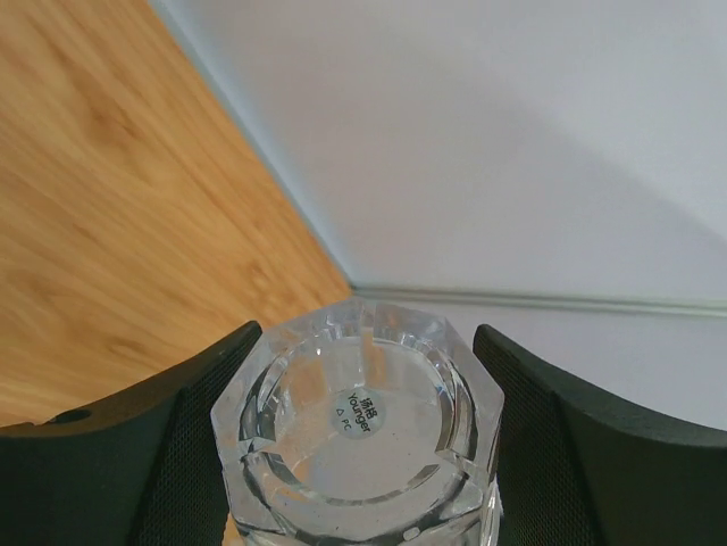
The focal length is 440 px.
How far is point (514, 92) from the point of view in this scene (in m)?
0.538

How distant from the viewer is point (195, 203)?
0.569 metres

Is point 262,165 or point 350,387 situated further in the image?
point 262,165

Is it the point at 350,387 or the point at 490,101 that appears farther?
the point at 490,101

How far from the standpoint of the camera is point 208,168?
1.935ft

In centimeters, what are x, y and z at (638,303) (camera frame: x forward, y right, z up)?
(89.1, 54.3, -5.4)

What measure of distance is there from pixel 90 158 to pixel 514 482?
0.479m

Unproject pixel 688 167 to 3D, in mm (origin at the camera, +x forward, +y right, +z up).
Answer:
(586, 425, 145)

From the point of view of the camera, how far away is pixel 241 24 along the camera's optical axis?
0.525m

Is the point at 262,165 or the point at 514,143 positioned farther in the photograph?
the point at 262,165

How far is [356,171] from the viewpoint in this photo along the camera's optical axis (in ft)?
2.368

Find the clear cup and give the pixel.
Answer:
(357, 421)

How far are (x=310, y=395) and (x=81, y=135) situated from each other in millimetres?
449

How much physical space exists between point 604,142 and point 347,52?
35.2cm

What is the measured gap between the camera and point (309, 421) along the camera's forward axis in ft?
0.313

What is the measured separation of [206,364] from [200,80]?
0.565 meters

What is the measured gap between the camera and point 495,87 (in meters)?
0.536

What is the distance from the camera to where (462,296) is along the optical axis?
101.9 cm
